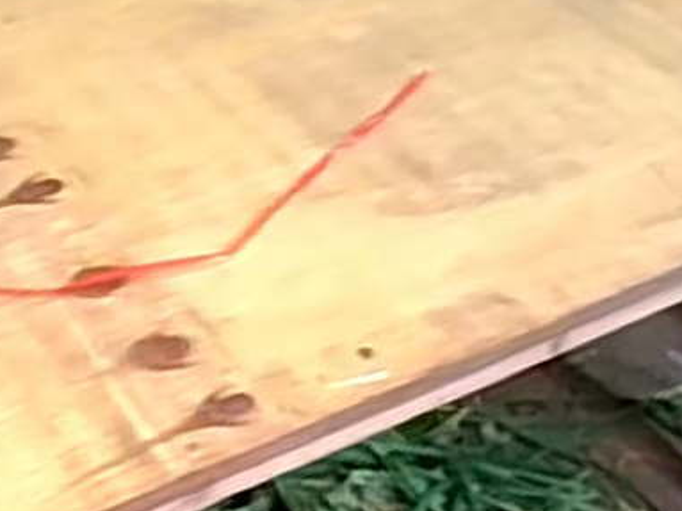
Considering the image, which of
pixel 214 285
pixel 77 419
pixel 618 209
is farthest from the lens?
pixel 618 209

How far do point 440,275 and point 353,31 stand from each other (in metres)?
0.194

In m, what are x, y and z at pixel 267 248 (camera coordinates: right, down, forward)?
(-0.033, -0.003, 0.603)

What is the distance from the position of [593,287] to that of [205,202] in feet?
0.589

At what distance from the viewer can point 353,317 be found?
22.72 inches

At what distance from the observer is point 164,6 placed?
2.519ft

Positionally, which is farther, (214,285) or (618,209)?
(618,209)

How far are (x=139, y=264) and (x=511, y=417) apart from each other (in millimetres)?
913

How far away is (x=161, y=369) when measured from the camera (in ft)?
1.781

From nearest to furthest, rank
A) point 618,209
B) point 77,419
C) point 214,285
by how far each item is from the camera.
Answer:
point 77,419 → point 214,285 → point 618,209

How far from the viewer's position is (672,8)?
0.831 metres

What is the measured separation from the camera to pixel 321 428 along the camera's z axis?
54.1 cm

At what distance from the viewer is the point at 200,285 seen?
581 millimetres

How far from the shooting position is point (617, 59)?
0.779m

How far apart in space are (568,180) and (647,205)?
4.0cm

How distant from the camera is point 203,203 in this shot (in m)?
0.628

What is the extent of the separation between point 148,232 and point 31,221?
54mm

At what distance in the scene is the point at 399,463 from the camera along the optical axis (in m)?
1.263

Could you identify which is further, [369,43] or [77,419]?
[369,43]

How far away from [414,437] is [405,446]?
0.105 feet

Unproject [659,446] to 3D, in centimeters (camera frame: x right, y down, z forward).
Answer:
(33.5, 20.2, 147.4)

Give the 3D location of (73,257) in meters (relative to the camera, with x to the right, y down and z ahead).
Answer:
(-0.118, 0.001, 0.591)

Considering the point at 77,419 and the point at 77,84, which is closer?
the point at 77,419
